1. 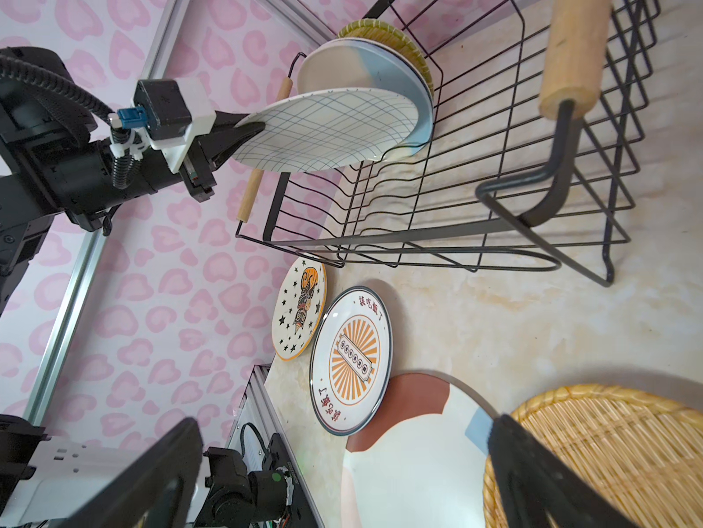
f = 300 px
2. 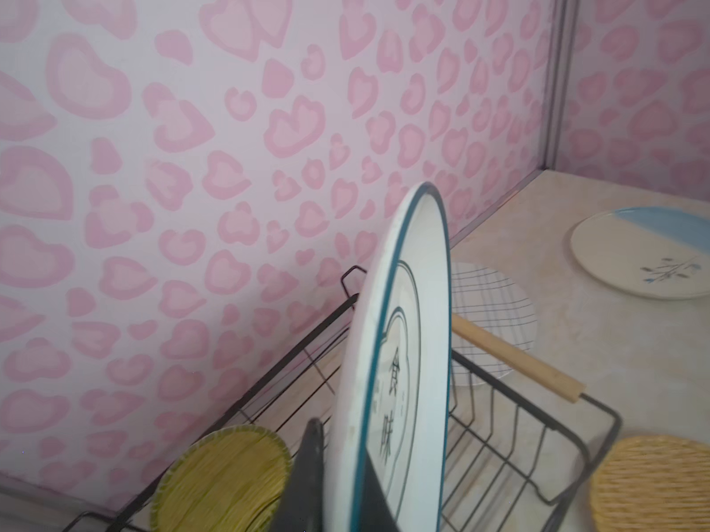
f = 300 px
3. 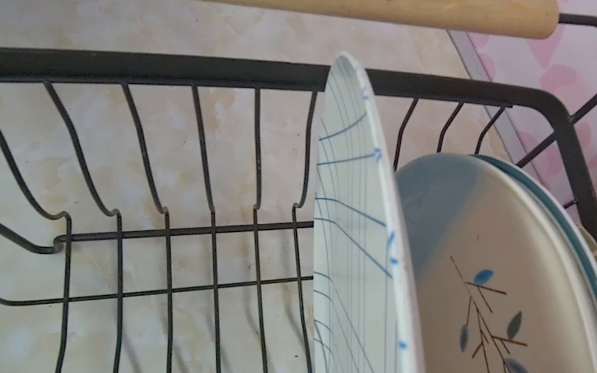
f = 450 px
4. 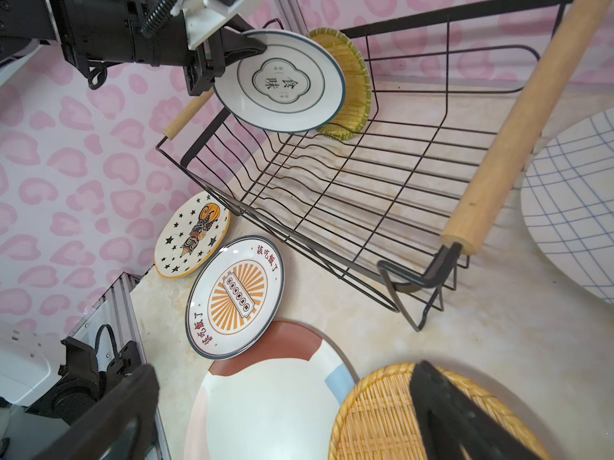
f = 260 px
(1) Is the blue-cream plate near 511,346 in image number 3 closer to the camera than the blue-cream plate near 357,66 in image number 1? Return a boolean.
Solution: True
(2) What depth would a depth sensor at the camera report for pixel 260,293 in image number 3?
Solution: Approximately 0.326 m.
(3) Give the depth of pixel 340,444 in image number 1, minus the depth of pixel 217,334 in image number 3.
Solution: 0.110 m.
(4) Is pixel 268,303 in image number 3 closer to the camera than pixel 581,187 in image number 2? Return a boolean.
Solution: True
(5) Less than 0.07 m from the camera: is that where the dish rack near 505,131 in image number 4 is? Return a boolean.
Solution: False
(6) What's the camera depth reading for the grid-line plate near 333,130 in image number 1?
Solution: Approximately 0.372 m.
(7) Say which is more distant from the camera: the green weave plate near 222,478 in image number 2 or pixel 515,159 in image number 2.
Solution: Pixel 515,159 in image number 2.
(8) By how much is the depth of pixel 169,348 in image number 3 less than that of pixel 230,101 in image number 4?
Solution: 0.065 m.
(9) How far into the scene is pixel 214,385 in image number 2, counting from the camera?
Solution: Approximately 0.514 m.
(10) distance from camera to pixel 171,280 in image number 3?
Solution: Approximately 0.327 m.
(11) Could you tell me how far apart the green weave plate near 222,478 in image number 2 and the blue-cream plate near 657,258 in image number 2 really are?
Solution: Approximately 0.747 m.
